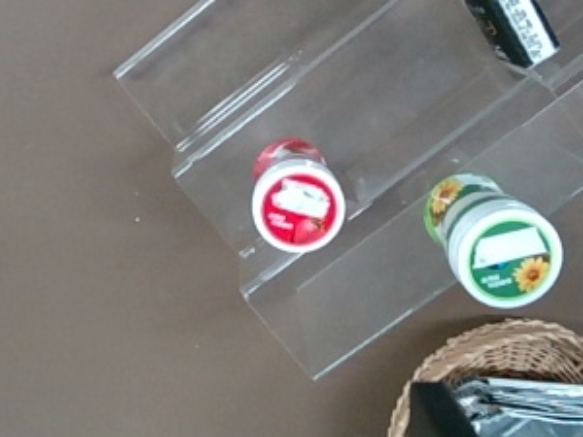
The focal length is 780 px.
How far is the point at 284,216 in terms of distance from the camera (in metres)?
0.412

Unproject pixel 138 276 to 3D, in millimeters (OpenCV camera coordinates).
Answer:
(-125, 47, 634)

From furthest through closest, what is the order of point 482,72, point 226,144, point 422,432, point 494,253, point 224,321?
point 224,321 → point 482,72 → point 226,144 → point 494,253 → point 422,432

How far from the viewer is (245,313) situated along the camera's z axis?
0.650 m

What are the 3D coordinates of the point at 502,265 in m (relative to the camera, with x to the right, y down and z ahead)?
(0.103, 0.022, 0.390)

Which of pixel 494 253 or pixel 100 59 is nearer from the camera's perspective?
pixel 494 253

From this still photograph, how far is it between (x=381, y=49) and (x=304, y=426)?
0.326m

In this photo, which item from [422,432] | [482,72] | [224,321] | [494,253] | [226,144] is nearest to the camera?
[422,432]

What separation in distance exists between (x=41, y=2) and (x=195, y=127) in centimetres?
15.1

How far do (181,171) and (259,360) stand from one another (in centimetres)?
20.5

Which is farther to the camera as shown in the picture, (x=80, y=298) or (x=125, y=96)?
(x=80, y=298)

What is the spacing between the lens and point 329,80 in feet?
1.937

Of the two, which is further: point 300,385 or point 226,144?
point 300,385

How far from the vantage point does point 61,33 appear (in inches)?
22.44

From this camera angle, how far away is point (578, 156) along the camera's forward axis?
1.760ft

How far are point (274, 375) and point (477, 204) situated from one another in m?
0.317

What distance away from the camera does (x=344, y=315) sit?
1.909 ft

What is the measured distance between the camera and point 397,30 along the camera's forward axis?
586 mm

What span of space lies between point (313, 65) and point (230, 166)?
10.1 centimetres

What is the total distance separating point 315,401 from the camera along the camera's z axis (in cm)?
67.9

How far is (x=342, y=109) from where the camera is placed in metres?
0.601

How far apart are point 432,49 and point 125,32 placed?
0.779ft

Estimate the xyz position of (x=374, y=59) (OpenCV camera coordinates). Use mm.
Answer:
(64, -123, 592)
